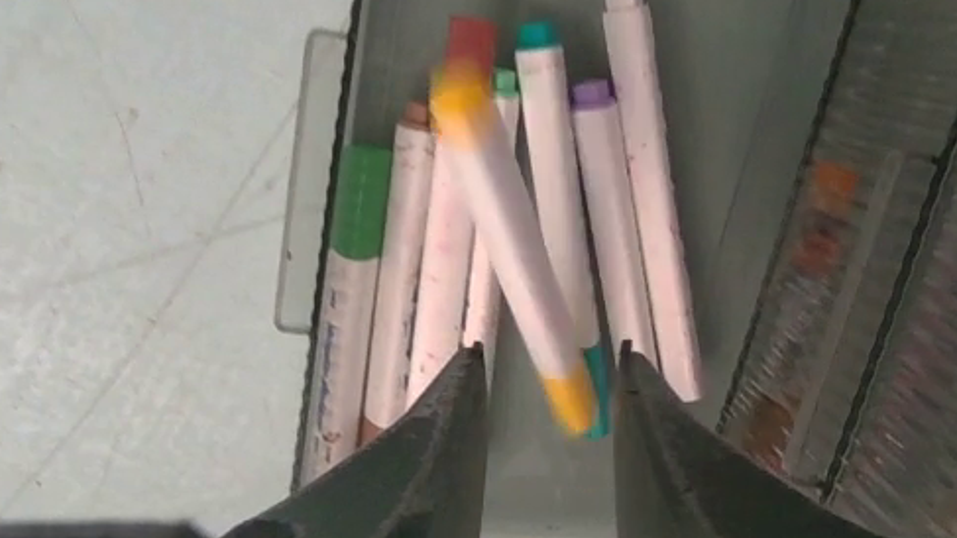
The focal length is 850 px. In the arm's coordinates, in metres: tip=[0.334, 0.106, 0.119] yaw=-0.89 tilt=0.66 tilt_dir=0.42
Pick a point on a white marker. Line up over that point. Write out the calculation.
White marker: at (606, 185)
Where the gripper would land: (486, 248)
Gap right in the image: about 0.034 m
Gap up in the image: about 0.016 m
Image right, in the arm's axes = (cos(yaw), sin(yaw)) = (cos(-0.89), sin(-0.89)) = (0.629, -0.777)
Image up, in the arm's axes = (-sin(yaw), cos(yaw)) = (0.777, 0.629)
Move = gap right * image right + gap up * image up = 0.034 * (0.629, -0.777) + 0.016 * (0.777, 0.629) = (0.034, -0.016) m
New position = tip + move = (0.334, 0.106) + (0.034, -0.016) = (0.368, 0.090) m
Distance to move = sqrt(0.034^2 + (-0.016)^2) = 0.038 m
Lined up already (within 0.02 m)? 0.038 >= 0.02, so no
